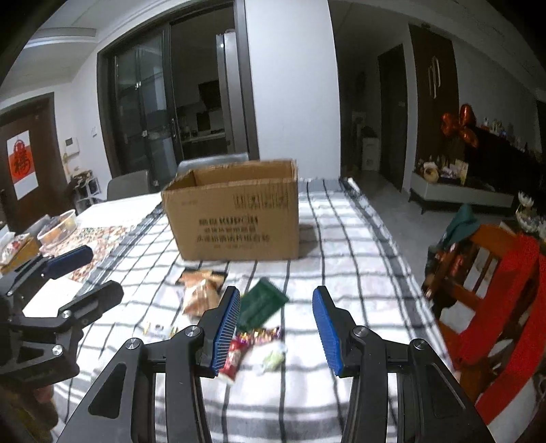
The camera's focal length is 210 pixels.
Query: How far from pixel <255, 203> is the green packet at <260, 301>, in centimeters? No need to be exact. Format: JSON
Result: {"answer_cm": 14}
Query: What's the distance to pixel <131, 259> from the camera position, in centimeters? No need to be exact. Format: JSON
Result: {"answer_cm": 42}
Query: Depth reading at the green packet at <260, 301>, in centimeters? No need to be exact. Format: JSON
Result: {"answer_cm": 28}
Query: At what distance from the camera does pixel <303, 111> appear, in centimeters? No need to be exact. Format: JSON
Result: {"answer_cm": 127}
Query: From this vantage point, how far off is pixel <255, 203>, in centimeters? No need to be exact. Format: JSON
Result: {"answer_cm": 32}
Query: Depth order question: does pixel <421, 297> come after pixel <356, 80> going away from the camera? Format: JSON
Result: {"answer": false}
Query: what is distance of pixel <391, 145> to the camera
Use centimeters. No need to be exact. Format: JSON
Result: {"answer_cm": 261}
